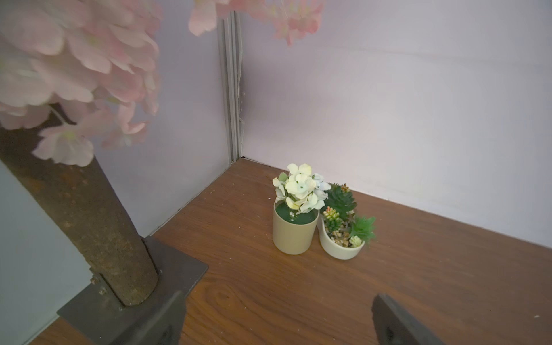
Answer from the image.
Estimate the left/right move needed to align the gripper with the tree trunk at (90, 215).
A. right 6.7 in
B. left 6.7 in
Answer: B
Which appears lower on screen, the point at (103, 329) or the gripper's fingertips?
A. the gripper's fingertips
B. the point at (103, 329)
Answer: B
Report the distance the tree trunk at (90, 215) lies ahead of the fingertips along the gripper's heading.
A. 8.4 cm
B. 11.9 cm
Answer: A
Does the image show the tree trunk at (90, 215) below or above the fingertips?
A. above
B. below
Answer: A
